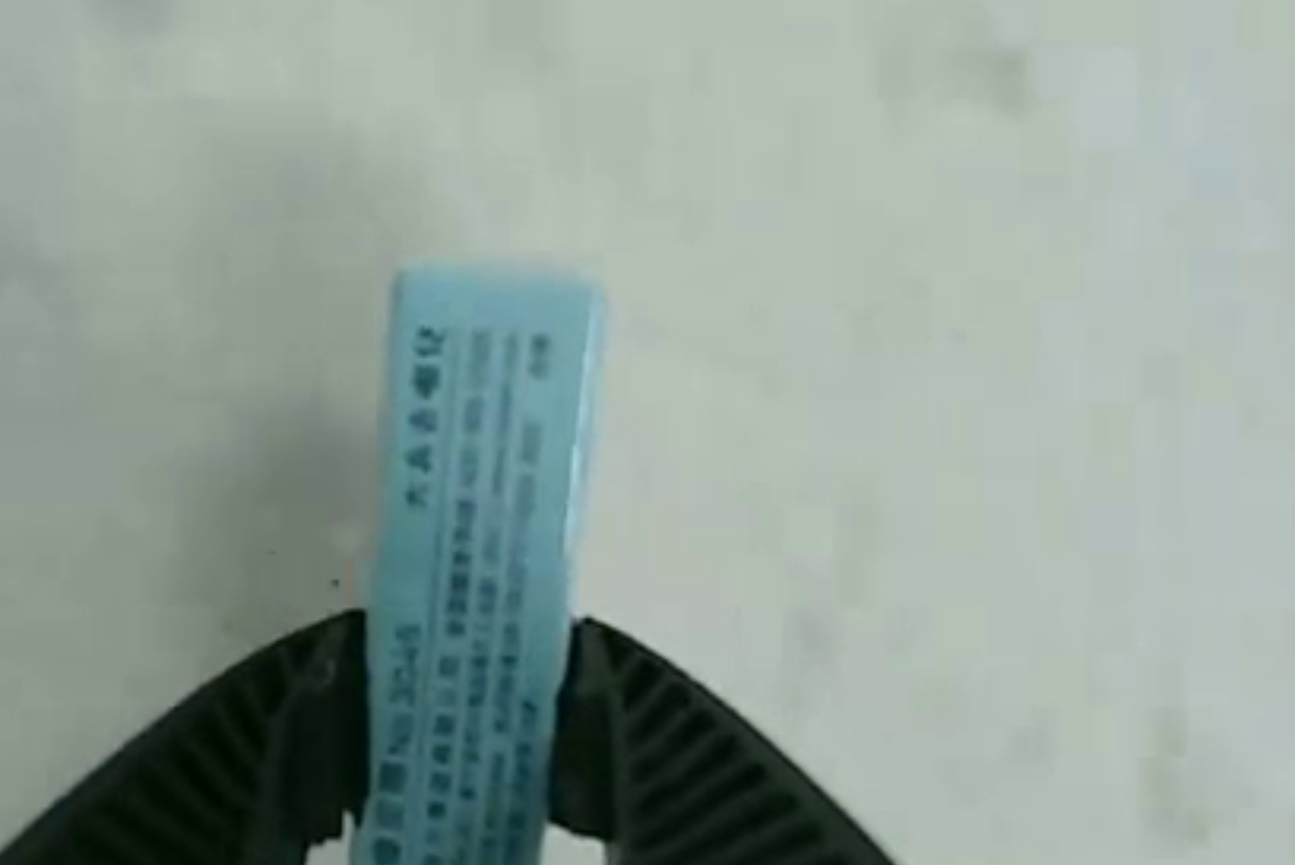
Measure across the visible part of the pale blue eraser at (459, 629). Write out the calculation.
Real span ≈ 1.7 cm
Edge pixels: (372, 621), (568, 640)
Span in the image = √((568 − 372)² + (640 − 621)²) = 197 px
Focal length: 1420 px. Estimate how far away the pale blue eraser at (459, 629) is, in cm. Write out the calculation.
Depth = focal length × real span / span in the image = 1420 × 1.7 / 197 = 12.3 cm
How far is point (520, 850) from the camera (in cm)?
12.5
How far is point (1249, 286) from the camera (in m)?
0.14
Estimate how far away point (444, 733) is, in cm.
12.4
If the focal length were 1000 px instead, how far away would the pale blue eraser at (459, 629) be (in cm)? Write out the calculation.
Depth = focal length × real span / span in the image = 1000 × 1.7 / 197 = 8.6 cm
